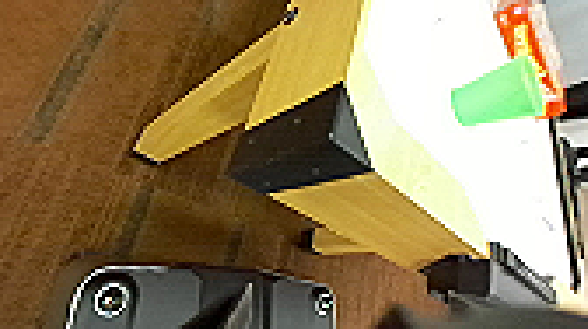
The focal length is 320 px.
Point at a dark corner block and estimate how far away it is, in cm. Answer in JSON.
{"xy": [299, 145], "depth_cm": 24.9}
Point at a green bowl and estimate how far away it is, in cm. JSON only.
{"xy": [498, 92], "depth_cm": 37.3}
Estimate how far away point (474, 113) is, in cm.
40.1
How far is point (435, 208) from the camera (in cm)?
30.9
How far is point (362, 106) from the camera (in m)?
0.27
